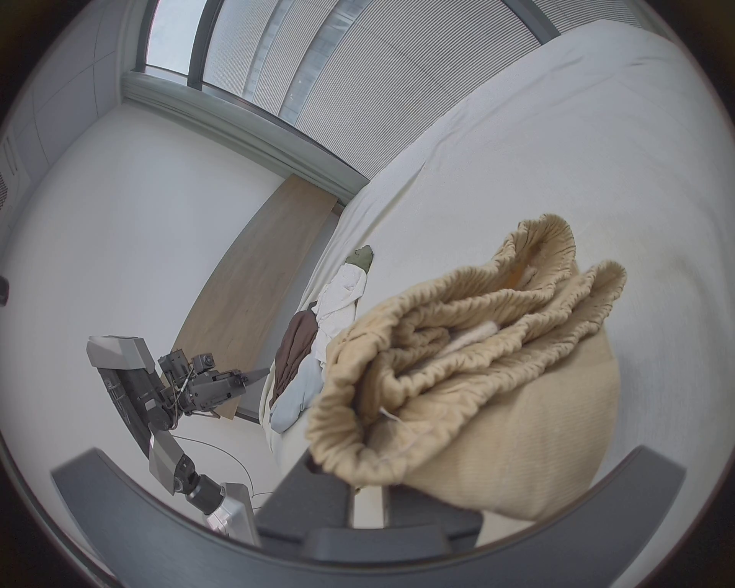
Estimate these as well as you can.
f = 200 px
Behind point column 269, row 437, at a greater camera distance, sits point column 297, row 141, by 45 cm.
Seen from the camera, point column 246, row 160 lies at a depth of 114 cm.
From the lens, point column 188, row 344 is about 72 cm away.
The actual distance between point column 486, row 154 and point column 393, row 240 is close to 27 cm.
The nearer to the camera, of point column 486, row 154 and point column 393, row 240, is point column 486, row 154.
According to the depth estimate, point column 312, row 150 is 106 cm from the camera.
